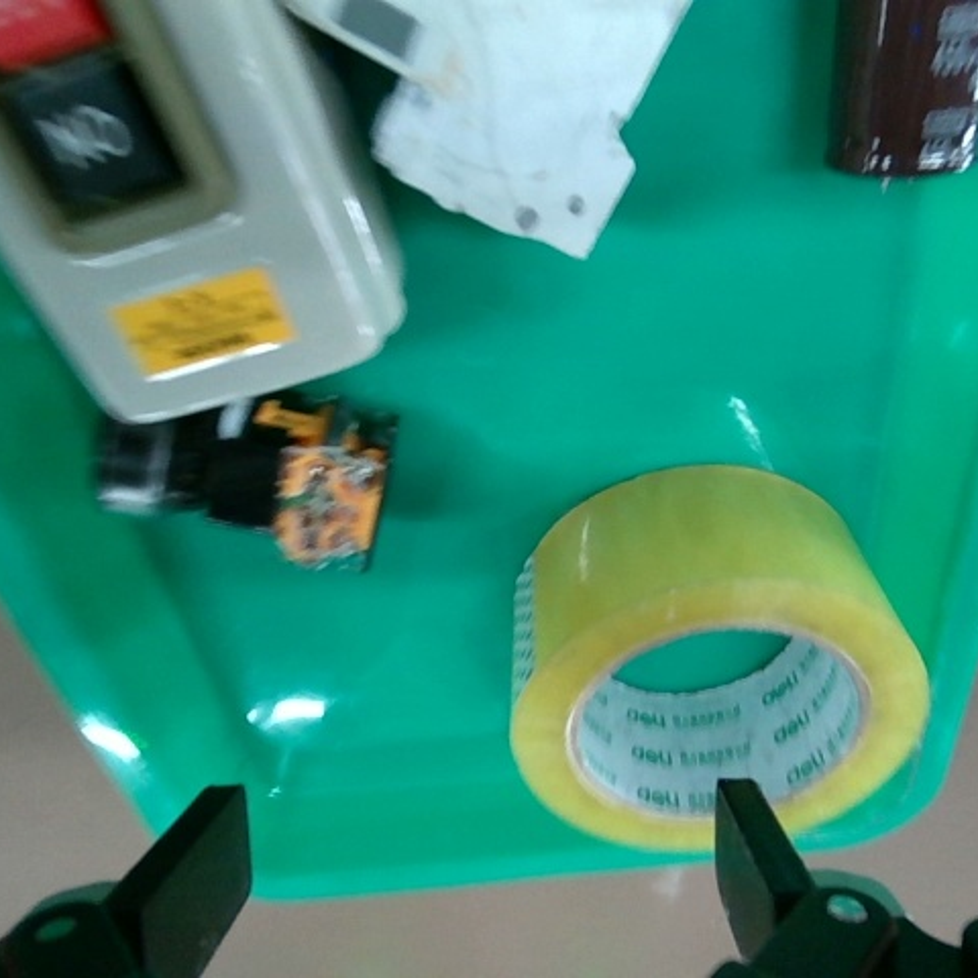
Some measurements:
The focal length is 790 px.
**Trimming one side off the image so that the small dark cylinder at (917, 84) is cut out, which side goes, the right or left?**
right

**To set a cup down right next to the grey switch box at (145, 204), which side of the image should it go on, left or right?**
left

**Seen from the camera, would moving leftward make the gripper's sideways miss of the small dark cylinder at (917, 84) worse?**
yes

